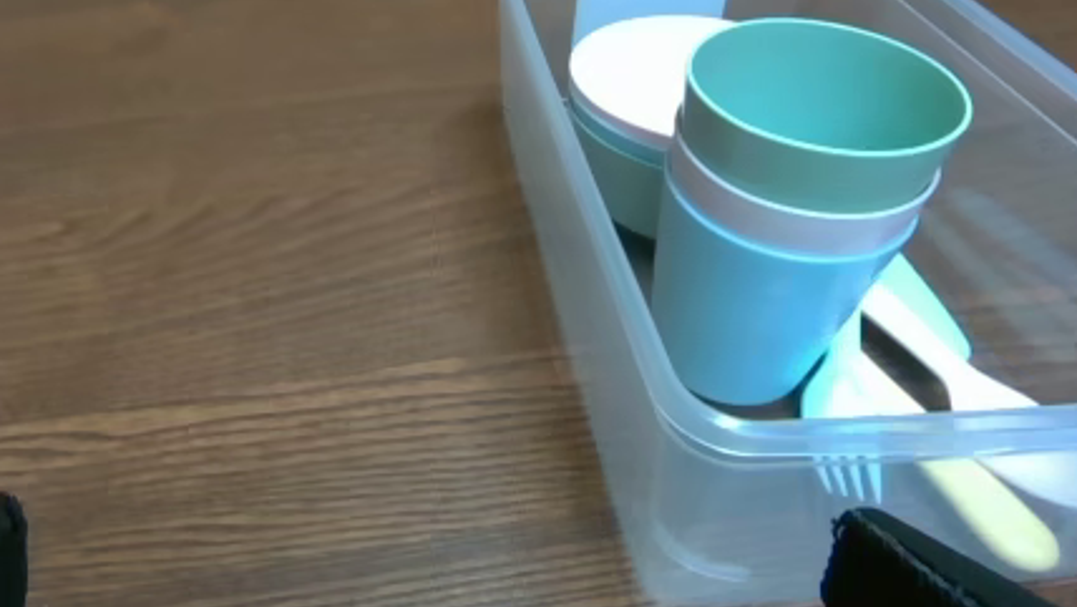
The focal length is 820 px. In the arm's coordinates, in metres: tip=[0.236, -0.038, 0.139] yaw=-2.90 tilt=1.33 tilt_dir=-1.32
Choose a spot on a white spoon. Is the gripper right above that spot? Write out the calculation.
White spoon: at (1070, 479)
Going straight down, the gripper lands: below the image
Gap right in the image ≈ 0.150 m
Gap up in the image ≈ 0.061 m
Image right, in the arm's axes = (cos(yaw), sin(yaw)) = (cos(-2.90), sin(-2.90)) = (-0.971, -0.239)
Image up, in the arm's axes = (-sin(yaw), cos(yaw)) = (0.239, -0.971)
Move = gap right × image right + gap up × image up = 0.150 × (-0.971, -0.239) + 0.061 × (0.239, -0.971) = (-0.131, -0.095) m
Goal = tip + move = (0.236, -0.038) + (-0.131, -0.095) = (0.105, -0.133) m
Distance to move = √((-0.131)² + (-0.095)²) = 0.162 m
Lined up (within 0.02 m)? 0.162 ≥ 0.02, so no
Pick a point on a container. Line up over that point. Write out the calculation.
Container: at (1070, 248)
Going straight down, the gripper lands: below the image
Gap right in the image ≈ 0.227 m
Gap up in the image ≈ 0.173 m
Image right, in the arm's axes = (cos(yaw), sin(yaw)) = (cos(-2.90), sin(-2.90)) = (-0.971, -0.239)
Image up, in the arm's axes = (-sin(yaw), cos(yaw)) = (0.239, -0.971)
Move = gap right × image right + gap up × image up = 0.227 × (-0.971, -0.239) + 0.173 × (0.239, -0.971) = (-0.179, -0.222) m
Goal = tip + move = (0.236, -0.038) + (-0.179, -0.222) = (0.057, -0.260) m
Distance to move = √((-0.179)² + (-0.222)²) = 0.285 m
Lined up before the move (within 0.02 m)? 0.285 ≥ 0.02, so no
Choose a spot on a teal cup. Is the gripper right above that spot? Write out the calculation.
Teal cup: at (829, 117)
Going straight down, the gripper lands: below the image
Gap right in the image ≈ 0.128 m
Gap up in the image ≈ 0.180 m
Image right, in the arm's axes = (cos(yaw), sin(yaw)) = (cos(-2.90), sin(-2.90)) = (-0.971, -0.239)
Image up, in the arm's axes = (-sin(yaw), cos(yaw)) = (0.239, -0.971)
Move = gap right × image right + gap up × image up = 0.128 × (-0.971, -0.239) + 0.180 × (0.239, -0.971) = (-0.081, -0.205) m
Goal = tip + move = (0.236, -0.038) + (-0.081, -0.205) = (0.155, -0.243) m
Distance to move = √((-0.081)² + (-0.205)²) = 0.220 m
Lined up (within 0.02 m)? 0.220 ≥ 0.02, so no
